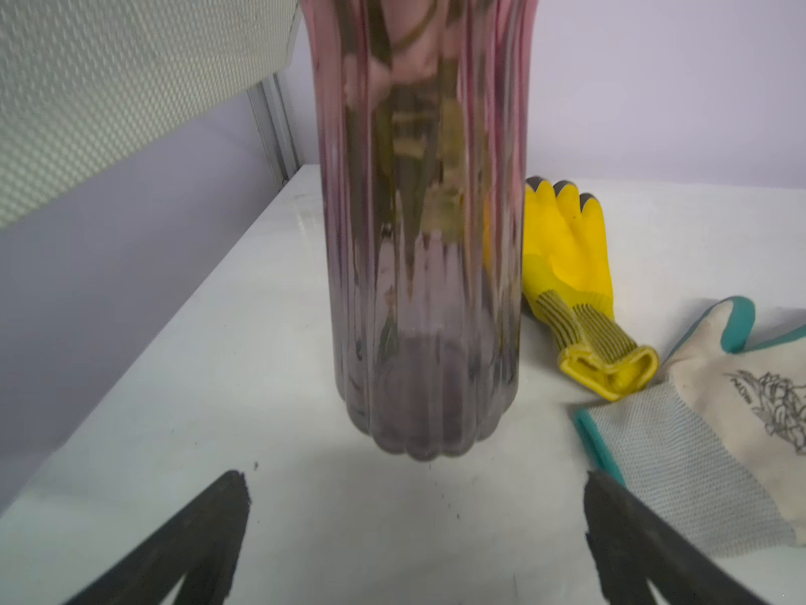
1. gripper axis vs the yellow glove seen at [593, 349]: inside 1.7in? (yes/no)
No
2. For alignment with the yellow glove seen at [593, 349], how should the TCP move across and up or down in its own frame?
3.9in right, 0.9in down
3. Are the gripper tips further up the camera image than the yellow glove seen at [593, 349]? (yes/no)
No
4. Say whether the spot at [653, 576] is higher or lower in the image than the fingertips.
Lower
